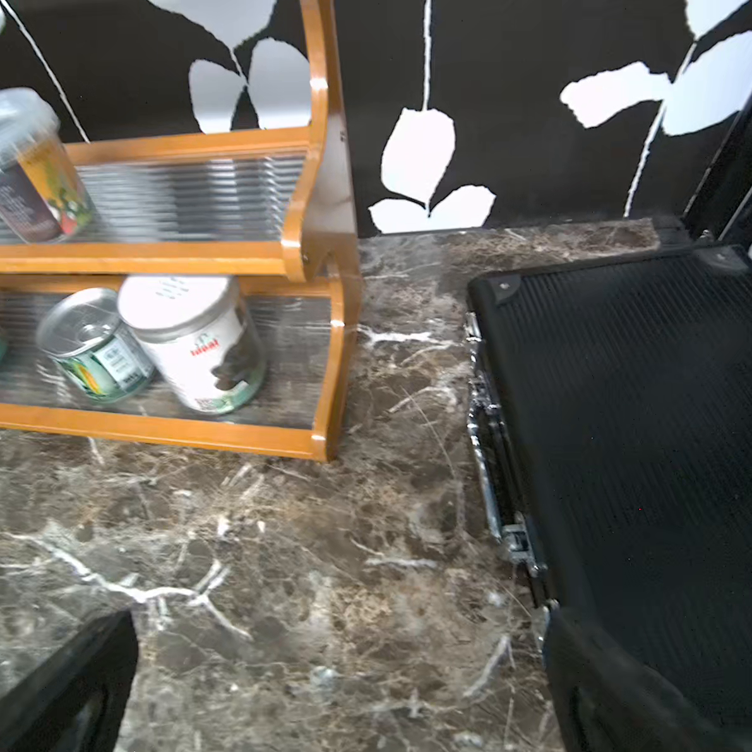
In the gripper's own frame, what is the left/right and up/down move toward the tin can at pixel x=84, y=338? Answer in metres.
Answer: The alignment correction needed for the tin can at pixel x=84, y=338 in the end effector's frame is 0.207 metres to the left and 0.033 metres down.
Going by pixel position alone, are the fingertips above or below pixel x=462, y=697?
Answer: In the photo, the fingertips are above pixel x=462, y=697.
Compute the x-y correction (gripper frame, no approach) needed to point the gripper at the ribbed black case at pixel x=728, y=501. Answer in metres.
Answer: Shift 0.211 metres to the right and 0.064 metres down.
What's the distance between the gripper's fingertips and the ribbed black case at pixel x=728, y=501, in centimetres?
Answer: It's 25.0 centimetres.
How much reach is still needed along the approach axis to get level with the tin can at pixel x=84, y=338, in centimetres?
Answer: The tin can at pixel x=84, y=338 is 26.5 centimetres ahead.
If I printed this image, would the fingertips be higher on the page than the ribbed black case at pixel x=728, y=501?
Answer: No.
